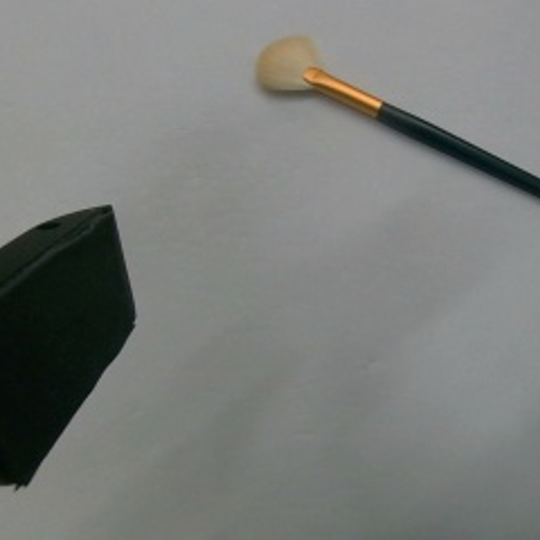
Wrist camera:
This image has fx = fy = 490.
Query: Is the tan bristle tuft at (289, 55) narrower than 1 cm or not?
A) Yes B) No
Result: B) No
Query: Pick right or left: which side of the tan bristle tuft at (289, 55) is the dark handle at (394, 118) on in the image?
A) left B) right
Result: B) right
